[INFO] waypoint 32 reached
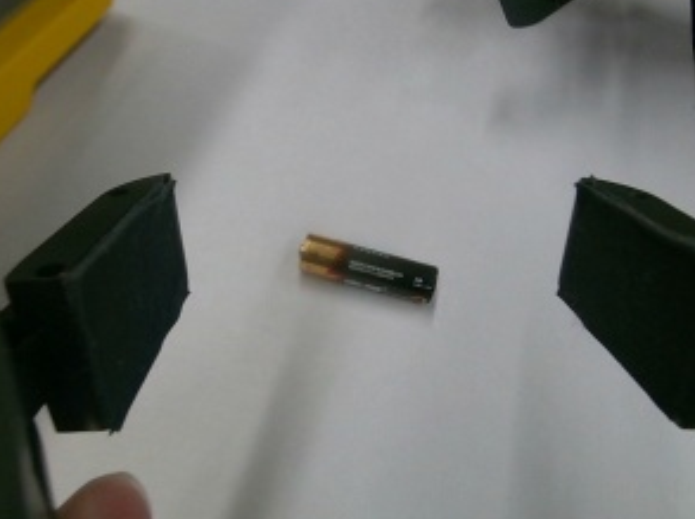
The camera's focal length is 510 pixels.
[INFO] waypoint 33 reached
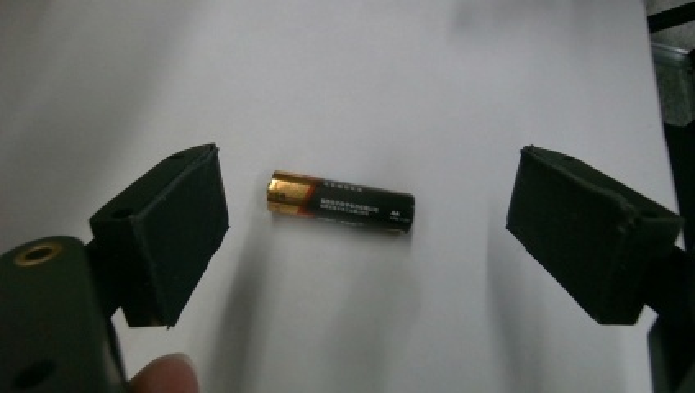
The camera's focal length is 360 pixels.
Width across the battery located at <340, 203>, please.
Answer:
1.3cm
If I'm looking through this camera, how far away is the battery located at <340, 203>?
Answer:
11.5cm
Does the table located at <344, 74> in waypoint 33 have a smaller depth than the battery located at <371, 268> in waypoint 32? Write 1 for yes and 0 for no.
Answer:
1
